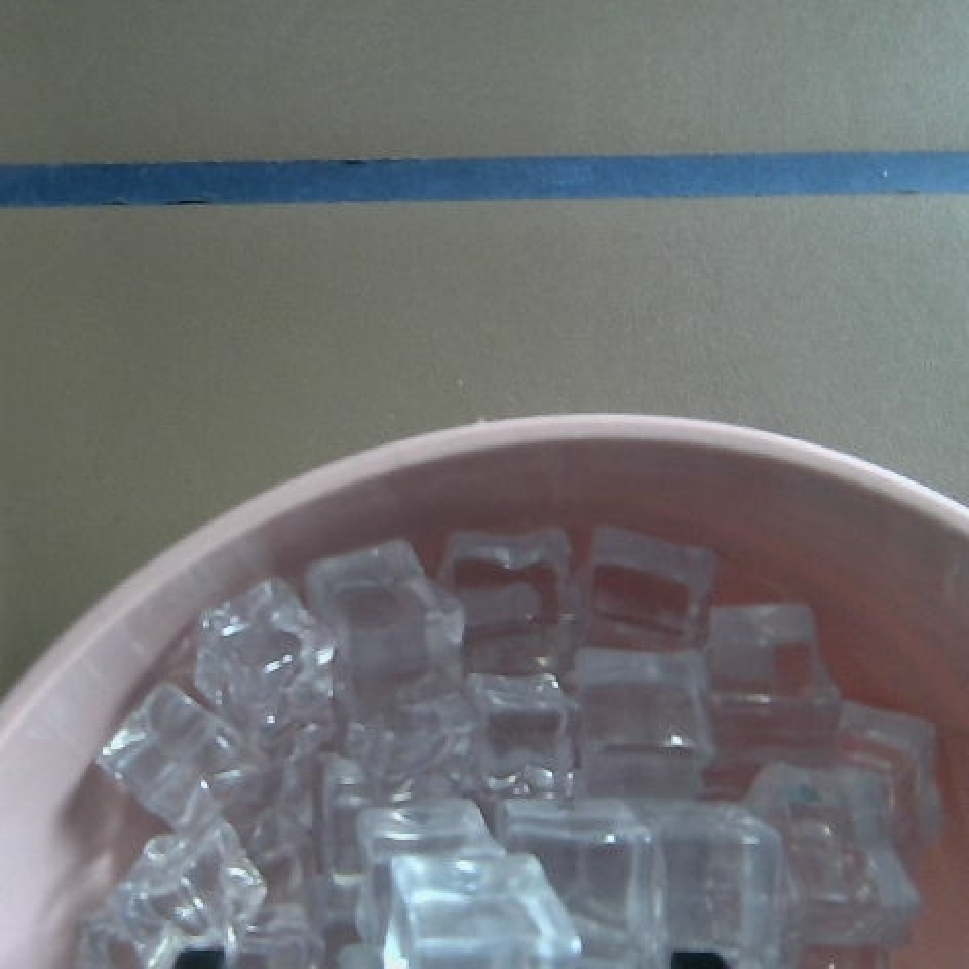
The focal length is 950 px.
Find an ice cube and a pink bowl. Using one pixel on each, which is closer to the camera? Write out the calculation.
Ice cube: at (510, 579), depth ~ 18.1 cm
Pink bowl: at (906, 577), depth ~ 14.6 cm
Comparison: 14.6 < 18.1
Closer to the camera: pink bowl
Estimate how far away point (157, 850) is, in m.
0.171
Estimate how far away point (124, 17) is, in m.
0.225
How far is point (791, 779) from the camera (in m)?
0.168
